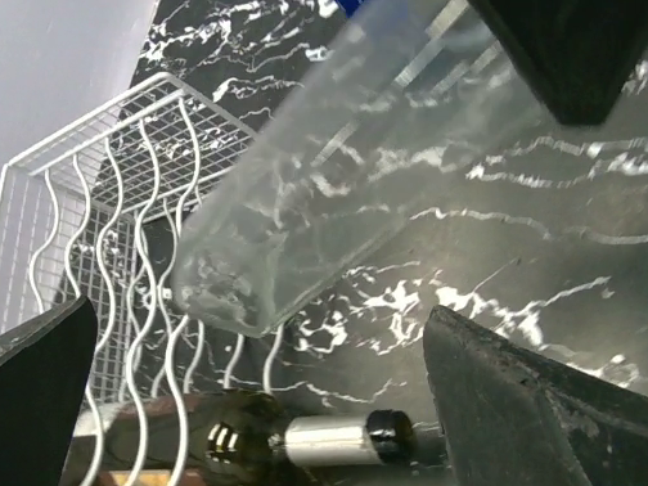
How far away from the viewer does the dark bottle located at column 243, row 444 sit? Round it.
Around 0.33 meters
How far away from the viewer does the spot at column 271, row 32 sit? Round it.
Around 0.55 meters
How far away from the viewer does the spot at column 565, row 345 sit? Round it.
Around 0.32 meters
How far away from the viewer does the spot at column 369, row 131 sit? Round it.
Around 0.19 meters
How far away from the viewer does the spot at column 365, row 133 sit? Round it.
Around 0.19 meters
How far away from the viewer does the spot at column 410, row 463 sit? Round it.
Around 0.34 meters
